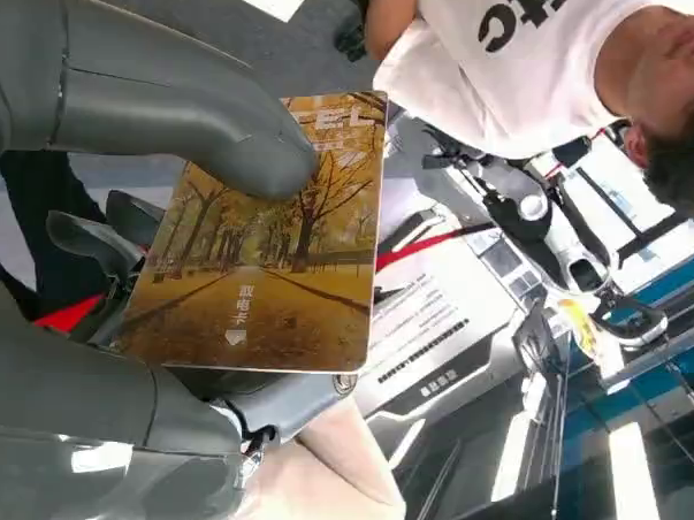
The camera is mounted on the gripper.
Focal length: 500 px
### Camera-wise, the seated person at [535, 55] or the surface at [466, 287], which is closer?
the seated person at [535, 55]

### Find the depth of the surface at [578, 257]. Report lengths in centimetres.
167.8 centimetres

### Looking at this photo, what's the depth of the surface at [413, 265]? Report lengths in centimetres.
759.7 centimetres

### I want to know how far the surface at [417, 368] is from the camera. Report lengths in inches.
300.0 inches

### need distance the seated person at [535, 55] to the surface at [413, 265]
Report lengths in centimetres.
689.9 centimetres

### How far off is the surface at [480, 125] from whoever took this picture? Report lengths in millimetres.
838 millimetres

